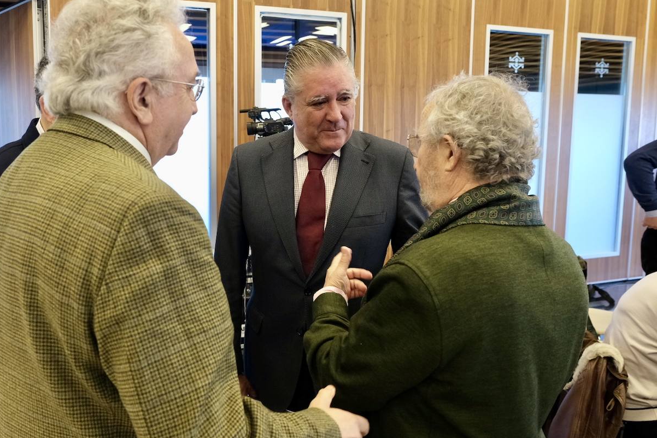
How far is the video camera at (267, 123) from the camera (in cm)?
310.4
